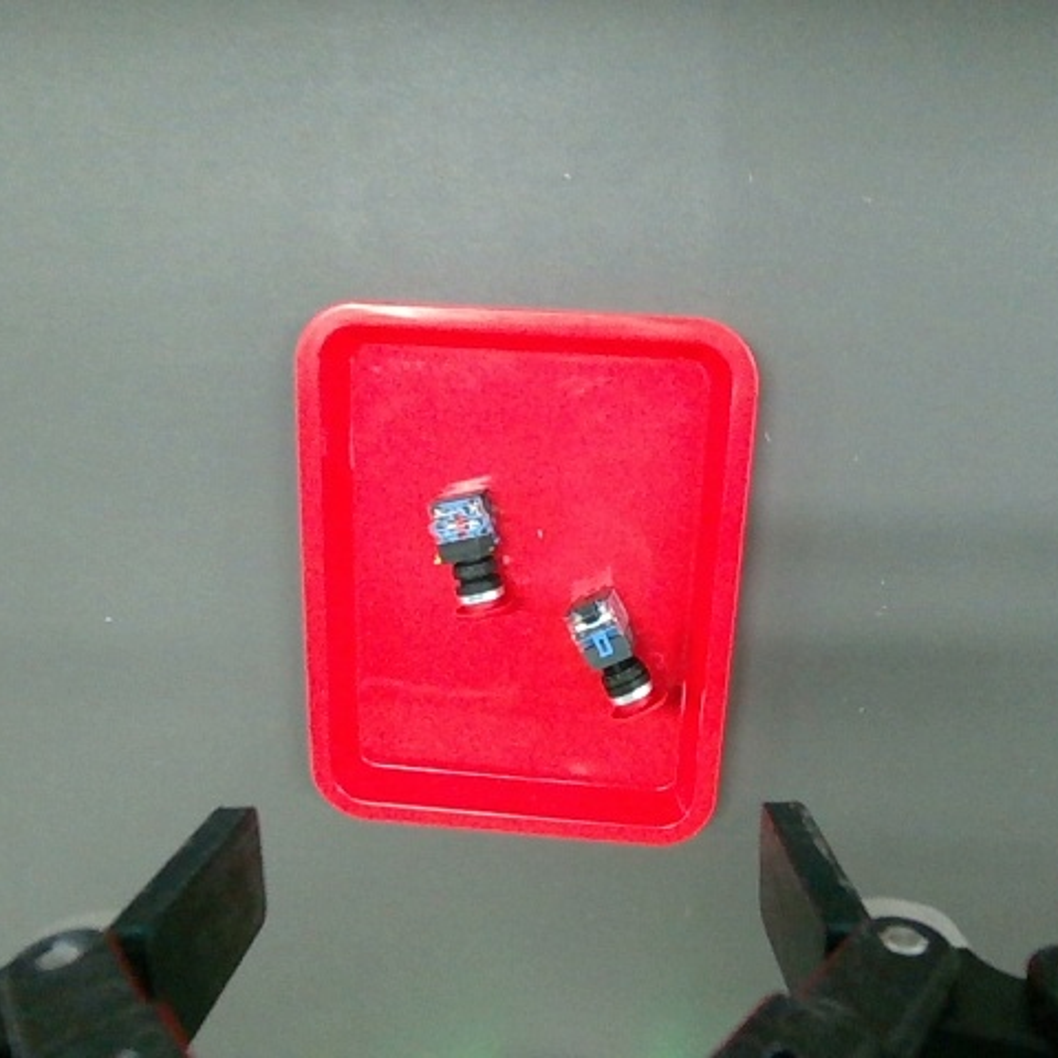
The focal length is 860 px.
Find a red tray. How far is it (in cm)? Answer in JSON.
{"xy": [602, 428], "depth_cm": 51.5}
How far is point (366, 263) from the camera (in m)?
0.505
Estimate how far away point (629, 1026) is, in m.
0.623
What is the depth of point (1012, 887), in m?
0.568
